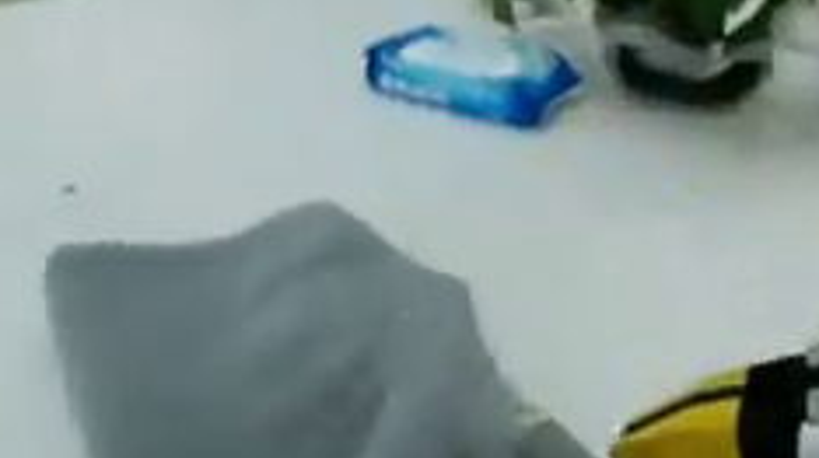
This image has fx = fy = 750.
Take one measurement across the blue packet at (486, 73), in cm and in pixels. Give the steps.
True size ≈ 17.8 cm
Edge pixels: (374, 48), (575, 93)
Apparent size = √((575 - 374)² + (93 - 48)²) = 206 px
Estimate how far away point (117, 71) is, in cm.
67.2
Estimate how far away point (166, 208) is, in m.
0.454
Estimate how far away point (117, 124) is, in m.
0.563
